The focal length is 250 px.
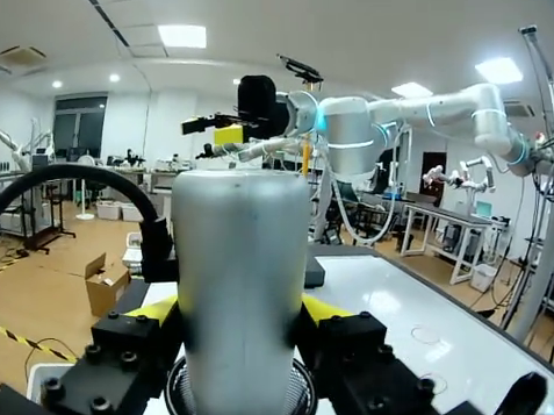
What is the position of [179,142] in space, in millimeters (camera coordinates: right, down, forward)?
(-1974, -1356, 4639)

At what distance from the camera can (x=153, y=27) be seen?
2.100 m

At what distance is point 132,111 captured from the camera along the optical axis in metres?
4.323

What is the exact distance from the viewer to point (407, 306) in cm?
40.0

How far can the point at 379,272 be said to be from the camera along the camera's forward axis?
0.566 meters

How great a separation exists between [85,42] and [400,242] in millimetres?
5524

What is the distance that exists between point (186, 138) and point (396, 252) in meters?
4.422

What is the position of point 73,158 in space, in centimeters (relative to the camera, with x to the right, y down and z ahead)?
(-443.2, -112.6, 397.8)

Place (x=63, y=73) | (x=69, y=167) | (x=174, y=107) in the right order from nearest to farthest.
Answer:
(x=69, y=167), (x=63, y=73), (x=174, y=107)

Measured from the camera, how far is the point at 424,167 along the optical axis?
588.3cm

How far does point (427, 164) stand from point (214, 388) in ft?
23.572

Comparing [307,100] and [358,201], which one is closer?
[307,100]

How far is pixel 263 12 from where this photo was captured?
1.989m

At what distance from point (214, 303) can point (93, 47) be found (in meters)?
4.030

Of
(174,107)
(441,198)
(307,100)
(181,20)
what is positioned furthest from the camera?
(441,198)

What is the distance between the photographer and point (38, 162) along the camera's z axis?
1.557 meters

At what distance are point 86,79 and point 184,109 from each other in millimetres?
2248

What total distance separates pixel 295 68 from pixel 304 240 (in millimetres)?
1597

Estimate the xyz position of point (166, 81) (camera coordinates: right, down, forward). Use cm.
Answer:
(-205.8, -247.1, 397.1)

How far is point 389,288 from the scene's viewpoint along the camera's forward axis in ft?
1.564

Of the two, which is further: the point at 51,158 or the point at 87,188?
the point at 87,188

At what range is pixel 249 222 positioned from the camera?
0.242 ft

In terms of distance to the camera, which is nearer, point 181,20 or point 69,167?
point 69,167
